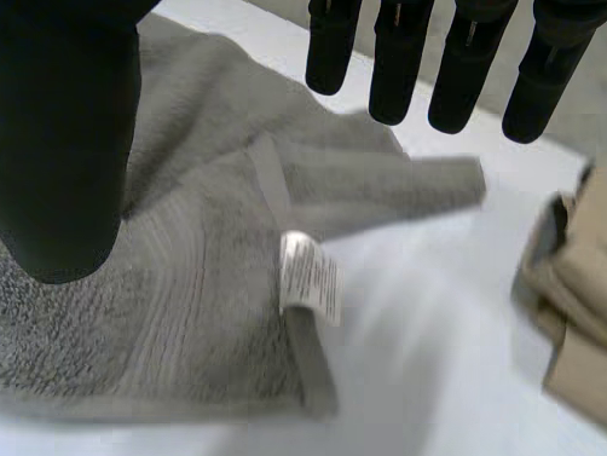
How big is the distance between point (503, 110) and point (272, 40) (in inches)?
12.40

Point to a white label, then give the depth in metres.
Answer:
(311, 276), 0.273 metres

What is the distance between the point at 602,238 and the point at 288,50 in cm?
42.4

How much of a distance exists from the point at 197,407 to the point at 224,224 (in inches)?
4.52

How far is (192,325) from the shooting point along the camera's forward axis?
228mm

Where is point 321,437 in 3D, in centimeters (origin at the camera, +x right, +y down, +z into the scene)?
(0.8, 9.0, 20.1)

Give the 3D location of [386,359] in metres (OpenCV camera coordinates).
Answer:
(0.043, 0.069, 0.244)

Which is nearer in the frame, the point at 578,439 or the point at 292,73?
the point at 578,439

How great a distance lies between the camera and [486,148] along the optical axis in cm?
52.4

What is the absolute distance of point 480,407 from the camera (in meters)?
0.236

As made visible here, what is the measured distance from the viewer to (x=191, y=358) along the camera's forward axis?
0.704 ft

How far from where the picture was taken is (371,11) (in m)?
0.648

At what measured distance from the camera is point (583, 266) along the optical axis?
0.815 feet

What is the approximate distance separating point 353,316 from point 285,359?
0.052 metres

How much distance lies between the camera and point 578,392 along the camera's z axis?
9.52 inches

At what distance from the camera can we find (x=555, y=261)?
25.5 centimetres

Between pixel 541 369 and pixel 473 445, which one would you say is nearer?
pixel 473 445
